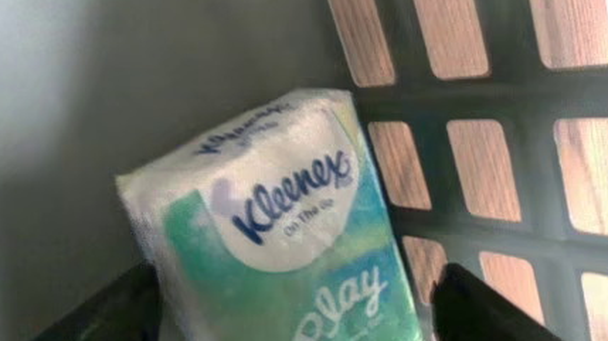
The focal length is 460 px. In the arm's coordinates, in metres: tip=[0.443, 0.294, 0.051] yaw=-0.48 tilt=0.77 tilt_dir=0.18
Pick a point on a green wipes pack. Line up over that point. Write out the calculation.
Green wipes pack: pixel (255, 205)
Where the gripper would land: (288, 290)
Gap right in the picture ~ -0.009 m
Gap up in the picture ~ 0.019 m
Picture right, in the arm's axes = (cos(yaw), sin(yaw)) = (cos(-0.48), sin(-0.48)) = (0.887, -0.462)
Picture up, in the arm's axes = (-sin(yaw), cos(yaw)) = (0.462, 0.887)
Move = gap right * picture right + gap up * picture up = -0.009 * (0.887, -0.462) + 0.019 * (0.462, 0.887) = (0.001, 0.021) m
Goal = tip + move = (0.443, 0.294) + (0.001, 0.021) = (0.444, 0.315) m
Distance to move = sqrt(0.001**2 + 0.021**2) = 0.021 m
Lined up already (within 0.02 m)? 0.021 >= 0.02, so no
